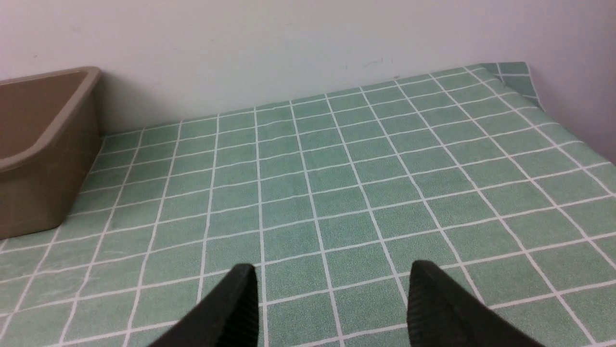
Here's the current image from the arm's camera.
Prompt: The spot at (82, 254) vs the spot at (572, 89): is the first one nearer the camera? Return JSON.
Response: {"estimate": true}

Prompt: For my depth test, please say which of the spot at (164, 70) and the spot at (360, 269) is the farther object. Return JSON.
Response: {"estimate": "spot at (164, 70)"}

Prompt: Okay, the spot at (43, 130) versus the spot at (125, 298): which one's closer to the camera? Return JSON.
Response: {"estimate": "spot at (125, 298)"}

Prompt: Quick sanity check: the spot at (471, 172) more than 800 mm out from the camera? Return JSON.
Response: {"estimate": false}

